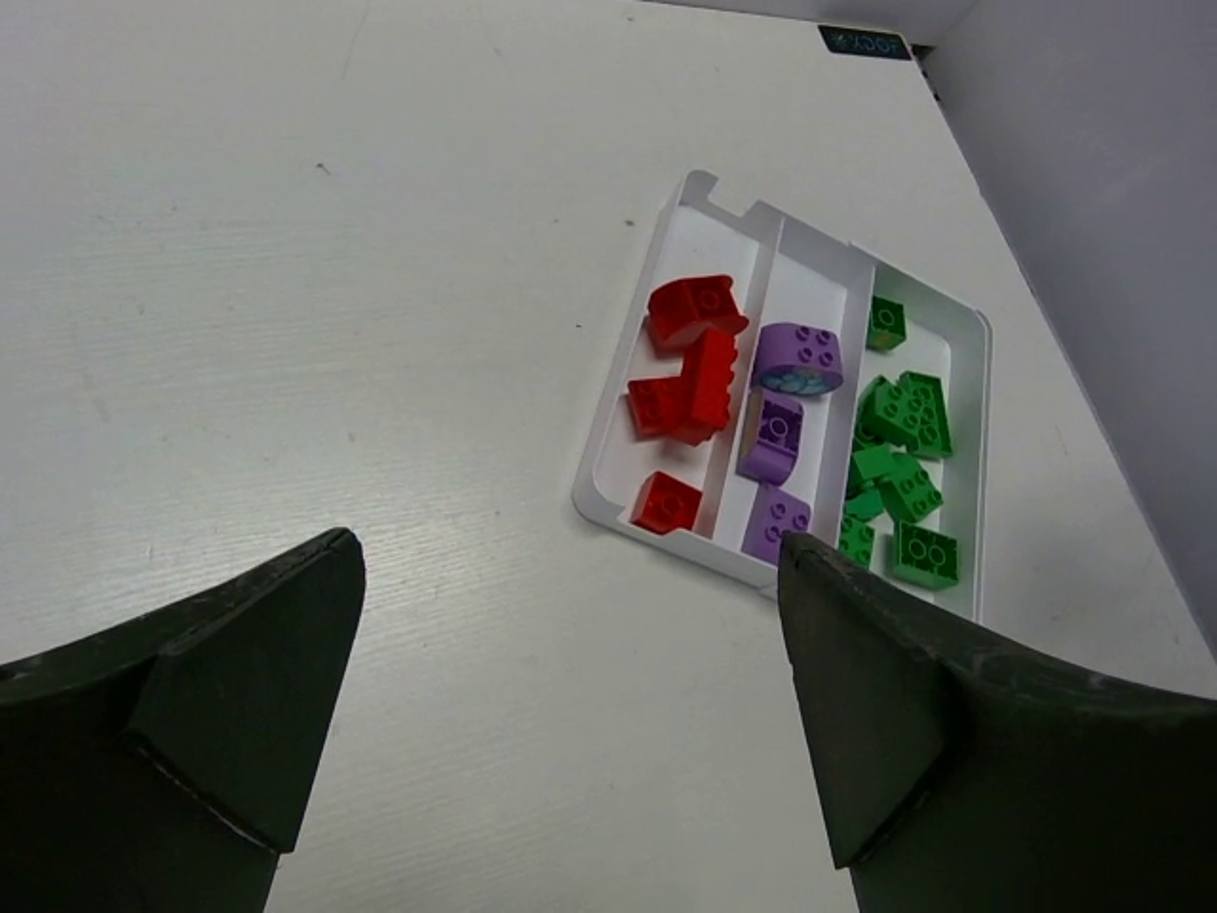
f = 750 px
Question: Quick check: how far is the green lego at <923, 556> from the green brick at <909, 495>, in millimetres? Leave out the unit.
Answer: 43

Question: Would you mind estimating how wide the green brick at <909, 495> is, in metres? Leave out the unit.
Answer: 0.035

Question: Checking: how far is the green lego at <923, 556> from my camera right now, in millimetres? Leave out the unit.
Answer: 482

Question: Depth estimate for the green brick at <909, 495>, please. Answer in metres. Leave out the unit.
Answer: 0.502

